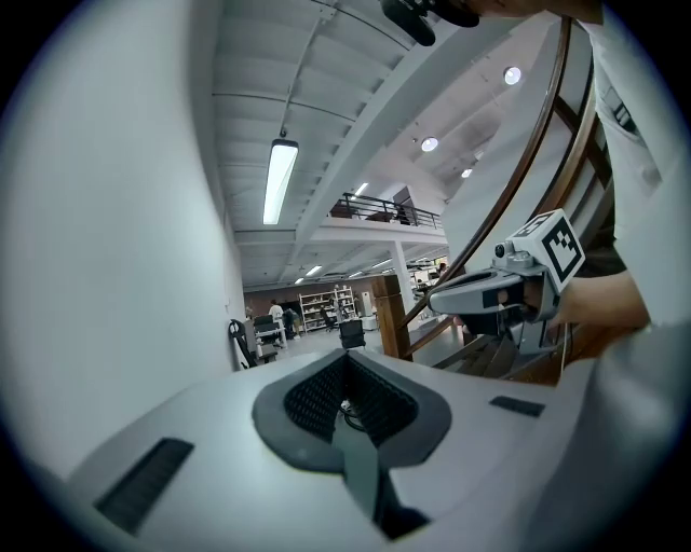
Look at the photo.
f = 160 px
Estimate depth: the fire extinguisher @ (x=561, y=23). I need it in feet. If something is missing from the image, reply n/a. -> n/a
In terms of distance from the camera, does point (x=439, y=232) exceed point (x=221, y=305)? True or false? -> true
